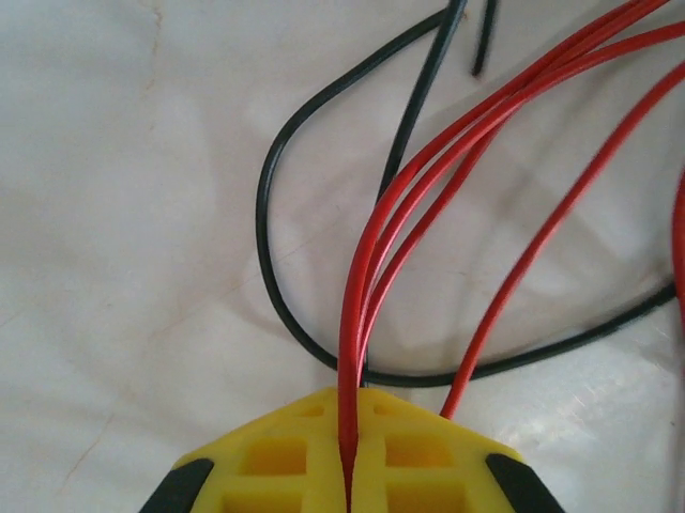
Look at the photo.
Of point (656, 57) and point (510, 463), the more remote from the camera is point (656, 57).
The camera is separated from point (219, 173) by 11.6 cm.
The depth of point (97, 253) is 12.0 cm.
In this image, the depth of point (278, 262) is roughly 11.5 cm.
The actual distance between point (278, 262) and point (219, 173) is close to 2.9 cm.
